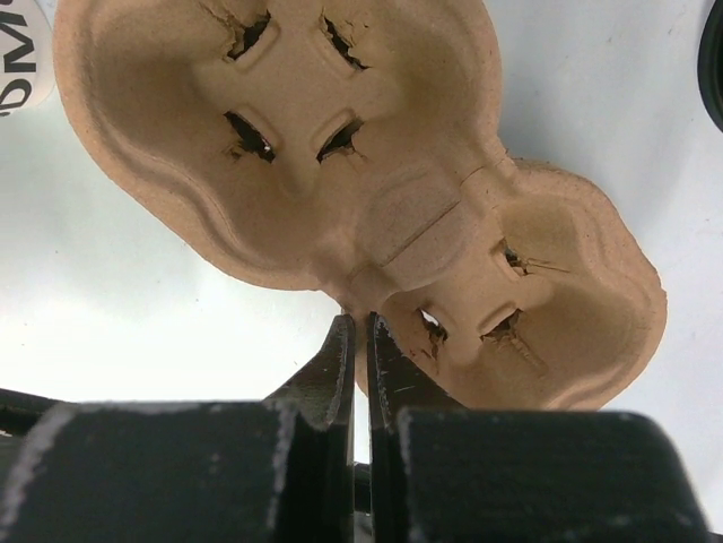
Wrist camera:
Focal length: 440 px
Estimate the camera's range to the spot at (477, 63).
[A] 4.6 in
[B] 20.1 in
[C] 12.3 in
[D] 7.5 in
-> A
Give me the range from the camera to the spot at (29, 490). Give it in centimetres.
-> 3.1 cm.
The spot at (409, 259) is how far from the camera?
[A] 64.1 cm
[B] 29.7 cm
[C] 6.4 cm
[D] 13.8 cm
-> D
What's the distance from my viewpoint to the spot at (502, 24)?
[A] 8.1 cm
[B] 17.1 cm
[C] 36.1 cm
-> B
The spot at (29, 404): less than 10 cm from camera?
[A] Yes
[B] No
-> B
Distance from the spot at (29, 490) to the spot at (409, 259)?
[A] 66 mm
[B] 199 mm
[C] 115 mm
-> C
